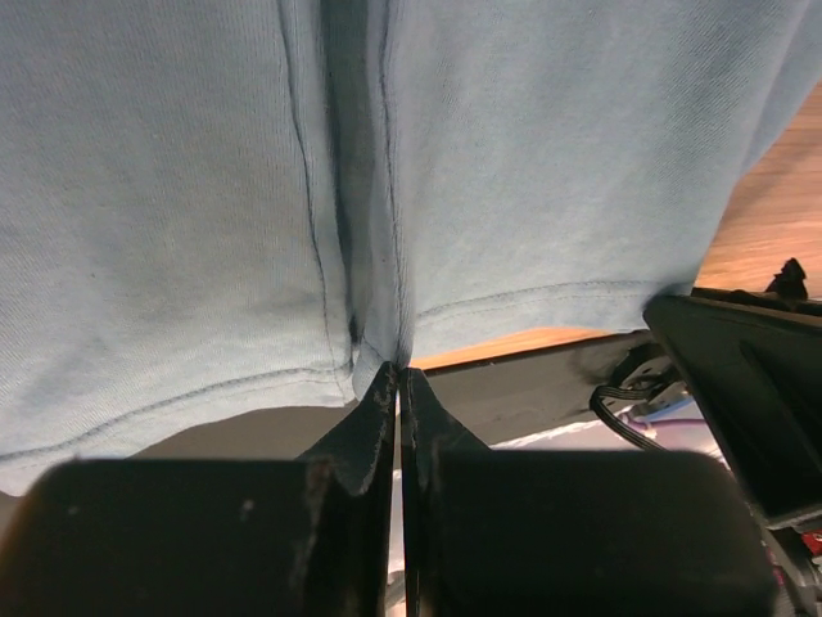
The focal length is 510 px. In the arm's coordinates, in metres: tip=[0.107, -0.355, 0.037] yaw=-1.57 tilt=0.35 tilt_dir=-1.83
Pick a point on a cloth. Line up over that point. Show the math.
Cloth: at (263, 199)
Where the gripper would land: (391, 348)
Error right in the picture ≈ -0.023 m
Error up in the picture ≈ 0.057 m
Picture right, in the arm's axes = (cos(yaw), sin(yaw)) = (cos(-1.57), sin(-1.57)) = (0.001, -1.000)
Picture up, in the arm's axes = (-sin(yaw), cos(yaw)) = (1.000, 0.001)
Move = error right * picture right + error up * picture up = -0.023 * (0.001, -1.000) + 0.057 * (1.000, 0.001) = (0.057, 0.023) m
Goal = tip + move = (0.107, -0.355) + (0.057, 0.023) = (0.164, -0.332) m
Length of the move = sqrt(0.057^2 + 0.023^2) = 0.061 m
Already lined up (within 0.02 m)? 0.061 >= 0.02, so no
